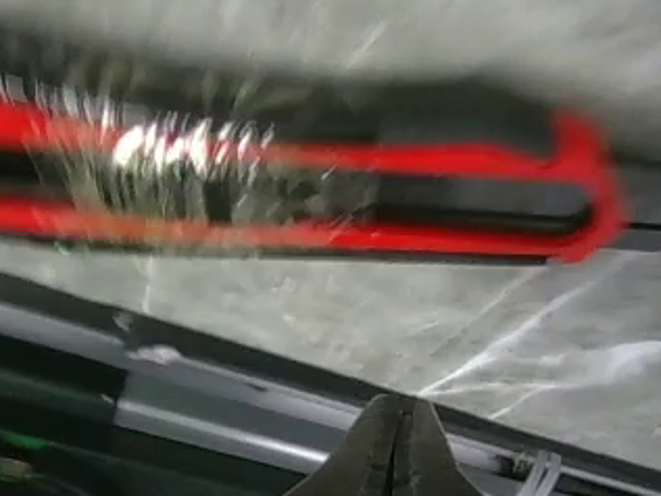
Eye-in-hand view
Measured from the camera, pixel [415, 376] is 7.9 inches away.
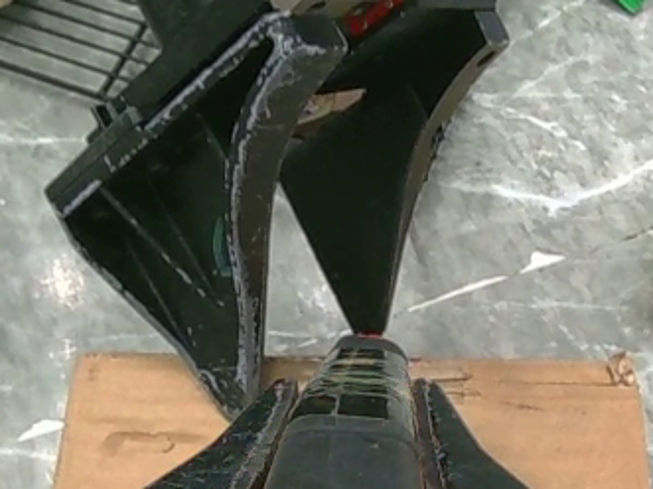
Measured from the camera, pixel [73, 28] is 21.5 inches away.
